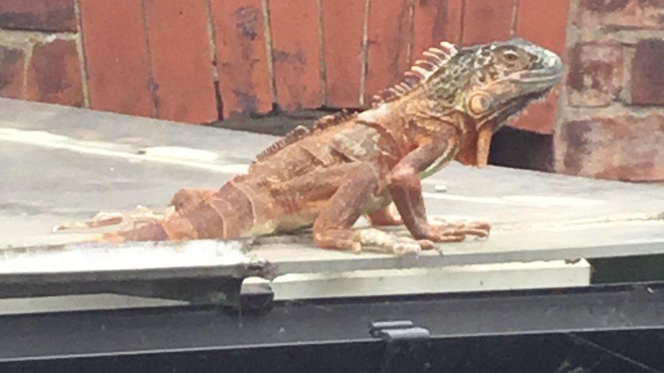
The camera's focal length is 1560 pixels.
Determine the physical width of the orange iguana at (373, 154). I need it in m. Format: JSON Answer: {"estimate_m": 0.14}
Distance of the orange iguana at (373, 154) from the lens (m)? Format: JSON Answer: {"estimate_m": 1.45}
